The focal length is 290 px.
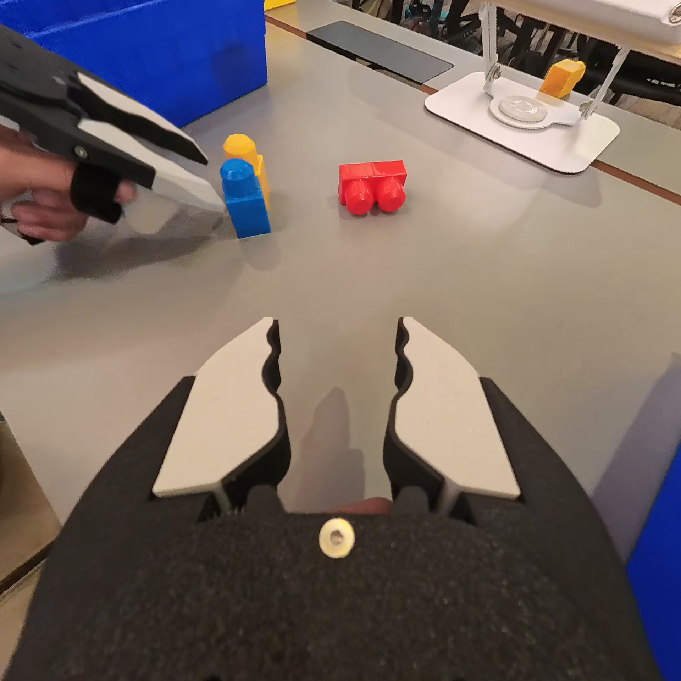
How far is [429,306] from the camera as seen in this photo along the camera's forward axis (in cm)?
24.1

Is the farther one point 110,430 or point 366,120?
point 366,120

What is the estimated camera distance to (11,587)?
0.615 feet

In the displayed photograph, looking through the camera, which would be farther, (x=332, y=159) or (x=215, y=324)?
(x=332, y=159)

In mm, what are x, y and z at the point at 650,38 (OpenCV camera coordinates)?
(247, -241, 228)

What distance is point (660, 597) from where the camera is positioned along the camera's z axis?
0.446ft

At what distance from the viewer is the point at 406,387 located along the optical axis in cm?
9.1

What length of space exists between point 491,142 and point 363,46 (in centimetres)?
31.9

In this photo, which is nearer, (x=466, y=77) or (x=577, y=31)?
(x=577, y=31)

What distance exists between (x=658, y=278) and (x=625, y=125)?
0.948ft

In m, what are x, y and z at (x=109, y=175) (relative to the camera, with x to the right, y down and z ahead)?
(-0.150, -0.107, 0.185)

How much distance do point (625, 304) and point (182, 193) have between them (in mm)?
372

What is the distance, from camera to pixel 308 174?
31.9cm

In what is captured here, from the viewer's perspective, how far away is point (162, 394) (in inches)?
7.78

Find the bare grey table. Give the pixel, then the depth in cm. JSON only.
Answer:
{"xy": [479, 276], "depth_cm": 25.8}

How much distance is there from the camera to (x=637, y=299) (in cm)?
25.1

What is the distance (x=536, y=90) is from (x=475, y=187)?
26.8 cm

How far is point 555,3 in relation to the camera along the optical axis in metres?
0.245
